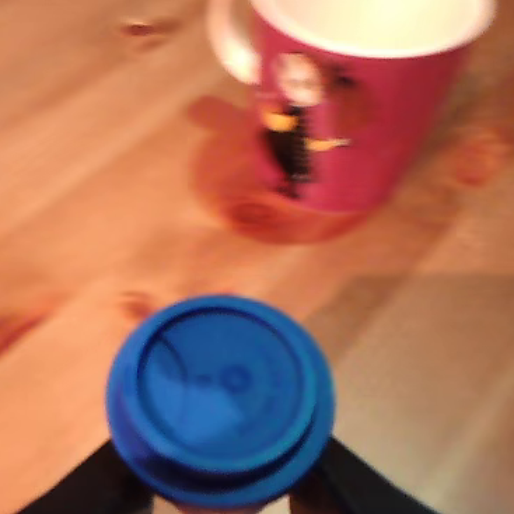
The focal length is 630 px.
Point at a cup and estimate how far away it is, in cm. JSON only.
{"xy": [220, 388], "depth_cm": 9.5}
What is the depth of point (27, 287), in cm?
24.9
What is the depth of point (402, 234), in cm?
26.7
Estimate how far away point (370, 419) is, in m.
0.22
